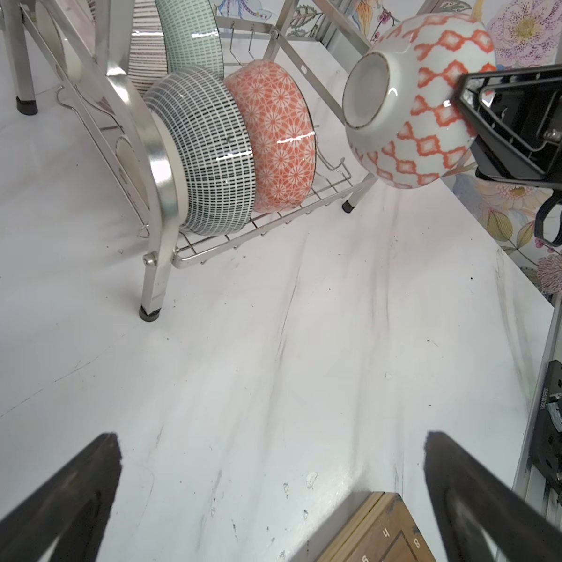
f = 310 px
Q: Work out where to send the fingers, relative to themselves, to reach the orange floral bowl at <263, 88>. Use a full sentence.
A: The gripper-frame move from the fingertips to the orange floral bowl at <263, 88> is 0.4 centimeters left, 9.7 centimeters up and 19.2 centimeters forward.
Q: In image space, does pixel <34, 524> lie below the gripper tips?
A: Yes.
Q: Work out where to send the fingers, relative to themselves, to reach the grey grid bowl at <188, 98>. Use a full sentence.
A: The gripper-frame move from the fingertips to the grey grid bowl at <188, 98> is 4.8 centimeters left, 9.1 centimeters up and 15.1 centimeters forward.
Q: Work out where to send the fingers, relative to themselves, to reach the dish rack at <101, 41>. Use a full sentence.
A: The gripper-frame move from the fingertips to the dish rack at <101, 41> is 7.9 centimeters left, 11.3 centimeters up and 11.8 centimeters forward.
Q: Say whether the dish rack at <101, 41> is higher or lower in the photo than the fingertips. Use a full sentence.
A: The dish rack at <101, 41> is higher in the photo.
